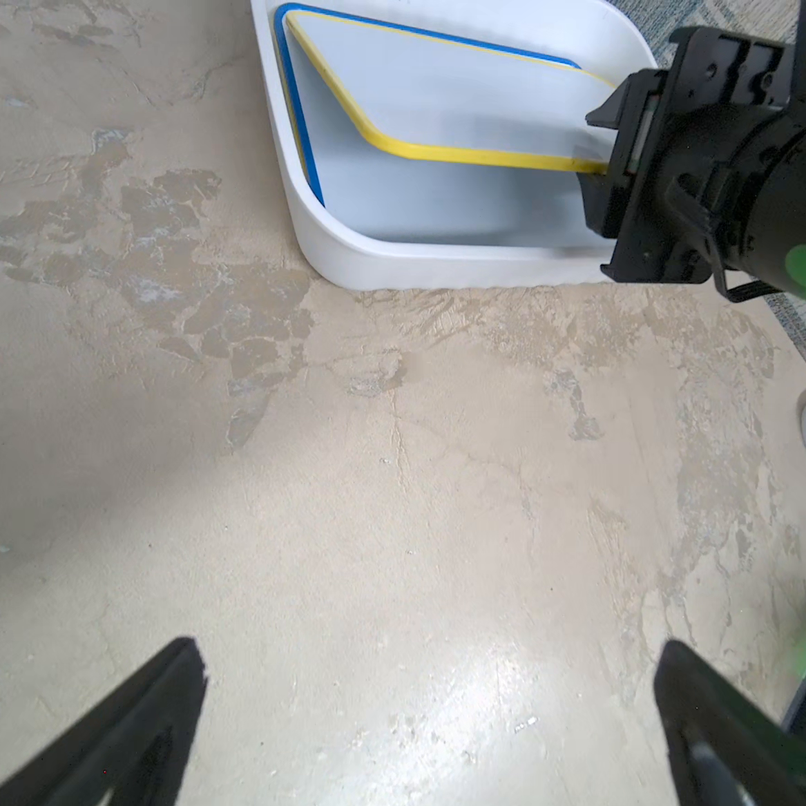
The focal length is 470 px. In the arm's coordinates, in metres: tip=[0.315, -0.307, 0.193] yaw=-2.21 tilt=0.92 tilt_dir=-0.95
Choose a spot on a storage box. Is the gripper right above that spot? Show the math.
Storage box: at (366, 266)
Spot straight below the gripper: (313, 629)
Error right in the picture ≈ 0.006 m
Error up in the picture ≈ 0.184 m
Picture right, in the arm's axes = (cos(yaw), sin(yaw)) = (cos(-2.21), sin(-2.21)) = (-0.597, -0.803)
Picture up, in the arm's axes = (-sin(yaw), cos(yaw)) = (0.803, -0.597)
Move = error right × picture right + error up × picture up = 0.006 × (-0.597, -0.803) + 0.184 × (0.803, -0.597) = (0.144, -0.115) m
Target = tip + move = (0.315, -0.307) + (0.144, -0.115) = (0.459, -0.422) m
Length of the move = √(0.144² + (-0.115)²) = 0.184 m
Lined up (within 0.02 m)? 0.184 ≥ 0.02, so no
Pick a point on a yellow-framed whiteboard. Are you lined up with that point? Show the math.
Yellow-framed whiteboard: at (438, 93)
Spot straight below the gripper: (313, 629)
Error right in the picture ≈ 0.051 m
Error up in the picture ≈ 0.337 m
Picture right, in the arm's axes = (cos(yaw), sin(yaw)) = (cos(-2.21), sin(-2.21)) = (-0.597, -0.803)
Picture up, in the arm's axes = (-sin(yaw), cos(yaw)) = (0.803, -0.597)
Move = error right × picture right + error up × picture up = 0.051 × (-0.597, -0.803) + 0.337 × (0.803, -0.597) = (0.240, -0.242) m
Target = tip + move = (0.315, -0.307) + (0.240, -0.242) = (0.555, -0.549) m
Length of the move = √(0.240² + (-0.242)²) = 0.341 m
Lined up (within 0.02 m)? 0.341 ≥ 0.02, so no
